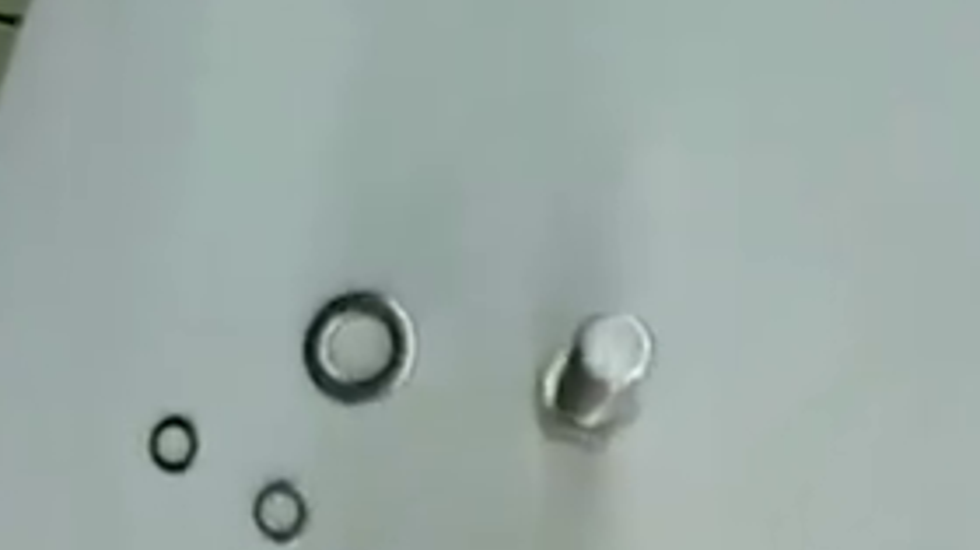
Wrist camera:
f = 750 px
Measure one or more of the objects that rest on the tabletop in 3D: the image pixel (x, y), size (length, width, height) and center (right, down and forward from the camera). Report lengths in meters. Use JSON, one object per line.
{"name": "silver metal bolt", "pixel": [593, 380], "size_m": [0.023, 0.022, 0.066], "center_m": [0.027, 0.030, 0.189]}

